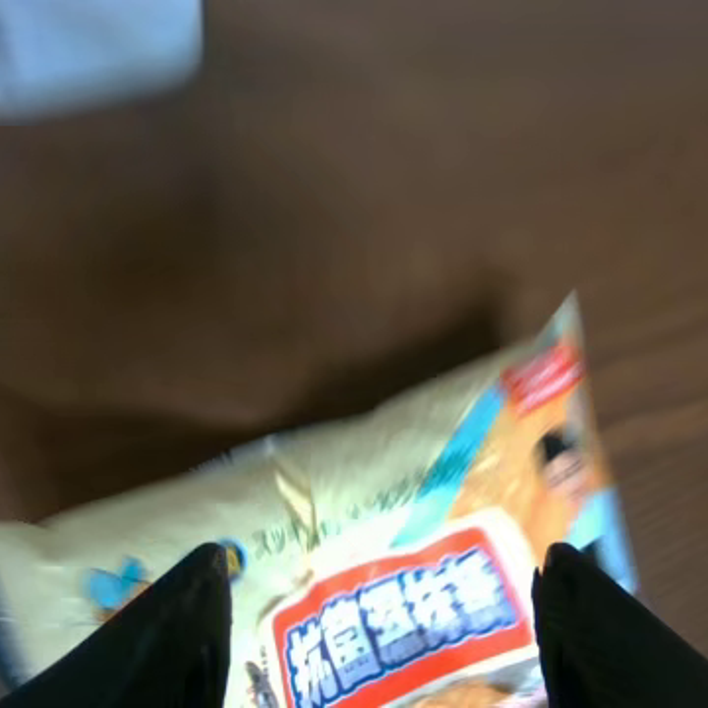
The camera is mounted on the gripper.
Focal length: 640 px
Query: The printed snack pouch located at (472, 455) is the target. Which way does the white barcode scanner have to move in the image to reach it, right or left?
Result: right
Query: In the image, should the white barcode scanner move up or down to reach the printed snack pouch?
Result: down
Query: Does 30 cm of forward motion overshoot the white barcode scanner, in terms of where the gripper's fingertips end up? Reply YES or NO.
Result: YES
